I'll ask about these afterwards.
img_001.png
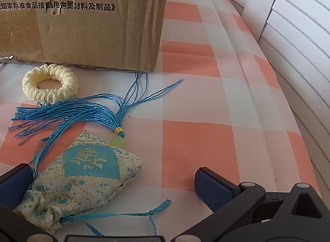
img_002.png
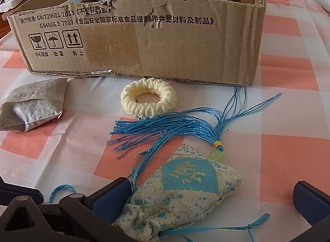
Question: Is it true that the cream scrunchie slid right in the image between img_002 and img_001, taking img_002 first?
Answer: no

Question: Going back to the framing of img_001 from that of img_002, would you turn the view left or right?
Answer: right

